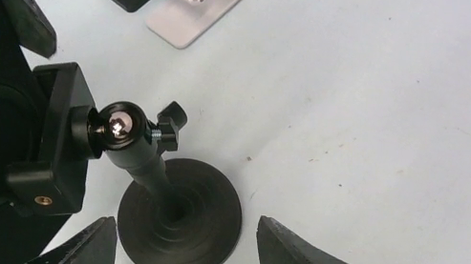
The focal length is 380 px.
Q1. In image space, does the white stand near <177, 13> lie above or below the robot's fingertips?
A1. Above.

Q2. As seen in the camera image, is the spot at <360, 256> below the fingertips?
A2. Yes.

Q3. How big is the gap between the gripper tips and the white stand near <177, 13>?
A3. ~35.0 cm.

